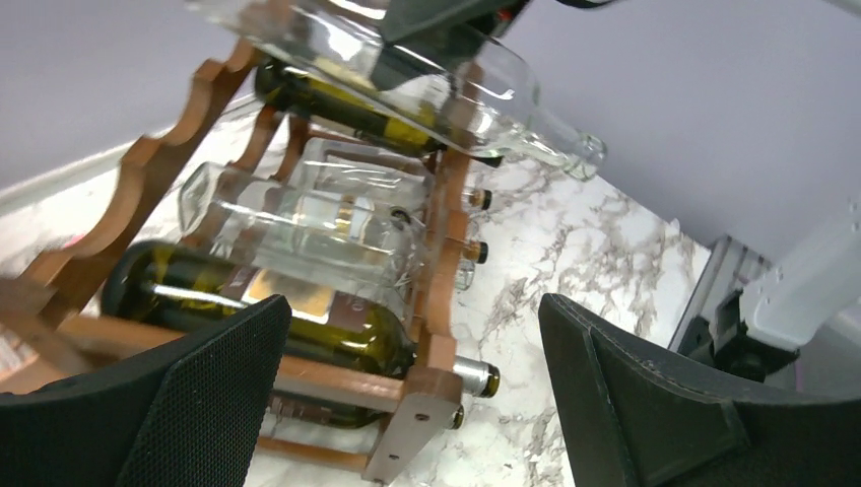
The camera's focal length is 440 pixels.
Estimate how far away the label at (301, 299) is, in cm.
30.8
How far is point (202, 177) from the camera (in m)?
0.376
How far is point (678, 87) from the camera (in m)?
0.679
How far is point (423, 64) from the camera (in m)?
0.237
